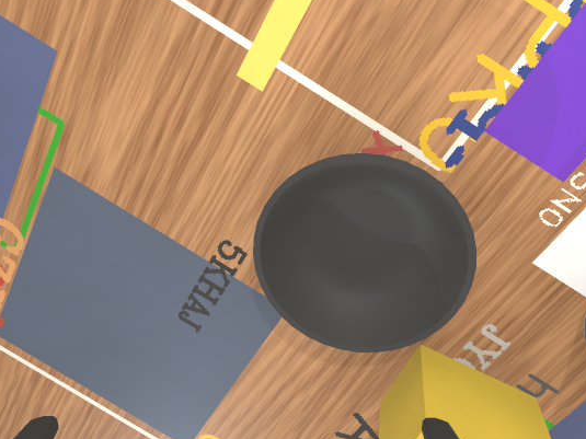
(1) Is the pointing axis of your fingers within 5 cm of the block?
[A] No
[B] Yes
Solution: [A]
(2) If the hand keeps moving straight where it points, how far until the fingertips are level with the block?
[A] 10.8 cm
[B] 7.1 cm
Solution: [B]
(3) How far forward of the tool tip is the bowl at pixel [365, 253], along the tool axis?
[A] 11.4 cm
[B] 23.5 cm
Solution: [A]
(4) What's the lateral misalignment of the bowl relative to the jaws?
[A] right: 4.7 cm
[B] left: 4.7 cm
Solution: [A]
